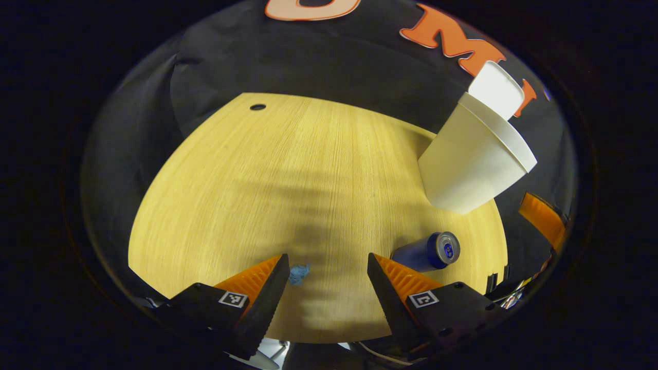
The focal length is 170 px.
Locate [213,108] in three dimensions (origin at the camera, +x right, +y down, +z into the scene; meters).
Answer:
(-0.560, -0.430, 0.564)

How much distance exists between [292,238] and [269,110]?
408mm

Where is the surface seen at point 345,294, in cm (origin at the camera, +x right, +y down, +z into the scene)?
(2.2, 16.4, 17.8)

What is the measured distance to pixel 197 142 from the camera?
29.4 centimetres

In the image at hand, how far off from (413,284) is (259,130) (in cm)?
41.9

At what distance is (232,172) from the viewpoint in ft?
0.877

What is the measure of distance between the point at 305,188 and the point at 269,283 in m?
0.198

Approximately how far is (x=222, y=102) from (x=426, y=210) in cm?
89.4

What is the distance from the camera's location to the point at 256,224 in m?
0.218

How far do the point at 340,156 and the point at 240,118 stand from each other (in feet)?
0.990

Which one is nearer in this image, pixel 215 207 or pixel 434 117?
pixel 215 207

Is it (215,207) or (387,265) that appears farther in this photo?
(215,207)

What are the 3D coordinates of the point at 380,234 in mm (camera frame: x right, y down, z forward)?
(82, 86, 246)

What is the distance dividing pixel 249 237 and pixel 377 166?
0.954 feet

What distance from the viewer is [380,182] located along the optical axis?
0.317 metres

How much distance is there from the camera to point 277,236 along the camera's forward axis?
0.703 feet

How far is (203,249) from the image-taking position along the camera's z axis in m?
0.171

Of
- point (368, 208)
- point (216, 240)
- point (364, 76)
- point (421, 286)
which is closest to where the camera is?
point (421, 286)

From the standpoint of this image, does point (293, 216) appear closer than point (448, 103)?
Yes

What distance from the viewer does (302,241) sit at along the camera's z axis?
21.7 centimetres

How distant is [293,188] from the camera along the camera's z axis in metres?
0.270

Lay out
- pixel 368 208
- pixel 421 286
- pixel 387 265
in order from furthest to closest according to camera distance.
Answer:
1. pixel 368 208
2. pixel 387 265
3. pixel 421 286

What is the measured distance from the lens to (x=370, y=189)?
0.301 meters
